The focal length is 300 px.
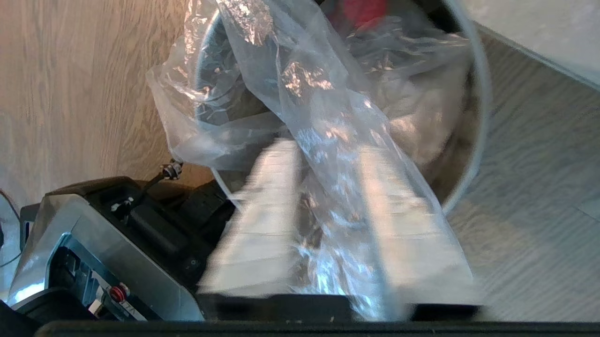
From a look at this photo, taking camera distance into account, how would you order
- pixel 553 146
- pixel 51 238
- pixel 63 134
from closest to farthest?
pixel 553 146 < pixel 51 238 < pixel 63 134

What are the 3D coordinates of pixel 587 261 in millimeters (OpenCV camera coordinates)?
(401, 128, 420)

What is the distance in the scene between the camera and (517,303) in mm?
471

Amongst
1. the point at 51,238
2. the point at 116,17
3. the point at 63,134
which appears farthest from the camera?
the point at 63,134

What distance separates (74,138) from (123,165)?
0.603 feet

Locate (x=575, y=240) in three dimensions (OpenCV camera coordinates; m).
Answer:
(0.384, 0.098, 0.419)

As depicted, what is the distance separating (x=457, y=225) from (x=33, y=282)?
2.534ft

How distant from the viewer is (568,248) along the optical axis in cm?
42.5

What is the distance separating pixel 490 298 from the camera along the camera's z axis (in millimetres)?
487

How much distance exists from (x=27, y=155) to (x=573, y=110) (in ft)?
4.307

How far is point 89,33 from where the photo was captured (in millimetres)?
686

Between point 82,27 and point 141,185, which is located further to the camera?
point 82,27

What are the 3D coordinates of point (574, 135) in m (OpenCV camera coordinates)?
(0.358, -0.046, 0.392)

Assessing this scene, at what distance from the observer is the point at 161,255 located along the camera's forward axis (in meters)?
0.427

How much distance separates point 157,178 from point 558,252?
2.038 ft

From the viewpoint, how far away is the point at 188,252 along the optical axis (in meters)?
0.452

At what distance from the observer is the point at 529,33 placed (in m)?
0.383

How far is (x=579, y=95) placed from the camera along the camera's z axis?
0.379 meters

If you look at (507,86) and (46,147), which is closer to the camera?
(507,86)

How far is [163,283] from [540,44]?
0.589m

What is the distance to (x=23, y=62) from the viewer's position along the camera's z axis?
2.652 ft

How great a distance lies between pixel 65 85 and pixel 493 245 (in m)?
1.004

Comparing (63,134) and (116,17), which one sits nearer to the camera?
(116,17)
